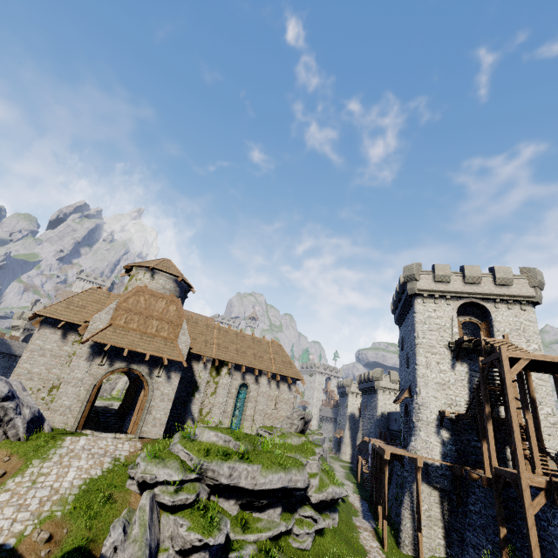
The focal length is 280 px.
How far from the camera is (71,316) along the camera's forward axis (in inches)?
762

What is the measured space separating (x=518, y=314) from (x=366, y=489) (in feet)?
90.2

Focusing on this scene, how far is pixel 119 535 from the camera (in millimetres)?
9641

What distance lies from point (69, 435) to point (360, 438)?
2041 inches

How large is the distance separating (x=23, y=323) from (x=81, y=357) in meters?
63.2

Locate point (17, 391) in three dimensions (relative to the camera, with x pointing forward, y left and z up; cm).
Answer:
(1467, 1373, -594)

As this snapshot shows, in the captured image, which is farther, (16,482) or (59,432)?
(59,432)

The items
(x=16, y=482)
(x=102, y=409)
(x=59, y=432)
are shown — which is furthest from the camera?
(x=102, y=409)

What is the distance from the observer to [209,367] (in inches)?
918

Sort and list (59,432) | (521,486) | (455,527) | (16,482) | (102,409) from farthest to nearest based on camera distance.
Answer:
(102,409) > (455,527) > (59,432) > (521,486) > (16,482)

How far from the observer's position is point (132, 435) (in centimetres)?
1711

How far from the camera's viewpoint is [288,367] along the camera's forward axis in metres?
27.5

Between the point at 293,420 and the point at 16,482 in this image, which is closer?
the point at 16,482

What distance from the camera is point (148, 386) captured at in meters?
18.1

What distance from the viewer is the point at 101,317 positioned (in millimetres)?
17875

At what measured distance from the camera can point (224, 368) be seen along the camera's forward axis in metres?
24.0

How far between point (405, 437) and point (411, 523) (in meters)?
9.40

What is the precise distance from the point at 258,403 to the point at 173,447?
11.3 m

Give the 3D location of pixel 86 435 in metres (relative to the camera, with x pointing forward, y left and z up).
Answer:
(15.62, 10.76, -8.76)

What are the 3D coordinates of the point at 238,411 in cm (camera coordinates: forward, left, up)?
(2411, 350, -1149)

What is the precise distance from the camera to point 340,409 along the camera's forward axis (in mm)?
71750

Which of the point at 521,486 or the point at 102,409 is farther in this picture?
the point at 102,409

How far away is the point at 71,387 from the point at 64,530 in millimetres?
8371
